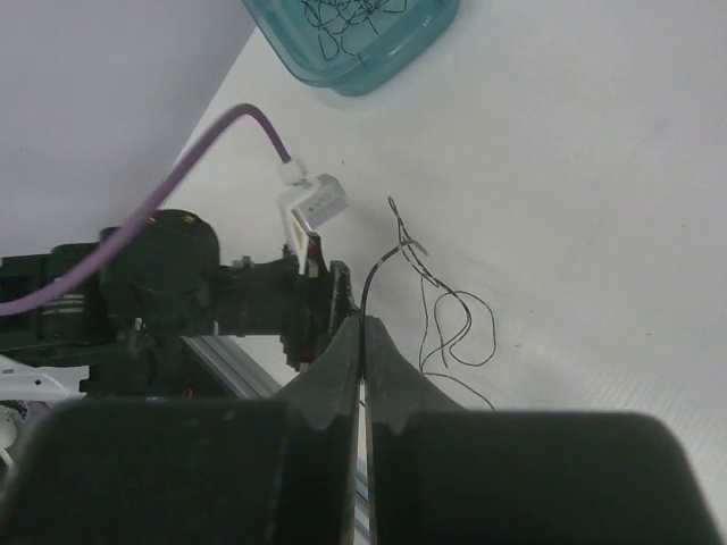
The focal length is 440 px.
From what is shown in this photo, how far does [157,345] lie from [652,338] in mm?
536

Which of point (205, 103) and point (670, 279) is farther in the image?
point (205, 103)

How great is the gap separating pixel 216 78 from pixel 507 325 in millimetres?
635

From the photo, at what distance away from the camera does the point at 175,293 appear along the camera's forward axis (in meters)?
0.279

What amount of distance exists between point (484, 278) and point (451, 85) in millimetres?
241

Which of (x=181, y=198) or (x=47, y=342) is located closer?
(x=47, y=342)

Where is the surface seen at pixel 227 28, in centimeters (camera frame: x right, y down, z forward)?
(-22.6, -41.1, 72.3)

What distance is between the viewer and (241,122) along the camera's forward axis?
0.668 meters

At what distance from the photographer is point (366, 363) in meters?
0.103

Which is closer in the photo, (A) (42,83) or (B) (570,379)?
(B) (570,379)

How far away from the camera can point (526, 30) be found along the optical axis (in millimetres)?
500

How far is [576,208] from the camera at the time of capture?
433 mm

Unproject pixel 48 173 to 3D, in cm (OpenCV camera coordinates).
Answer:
(-45.6, -15.2, 63.2)

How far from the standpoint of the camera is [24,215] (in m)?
0.636

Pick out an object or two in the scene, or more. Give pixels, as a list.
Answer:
- hair-thin black wire cable (420, 268)

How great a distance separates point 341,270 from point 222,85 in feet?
1.764

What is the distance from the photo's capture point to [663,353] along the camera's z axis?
0.376m

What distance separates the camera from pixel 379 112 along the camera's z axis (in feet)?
1.840
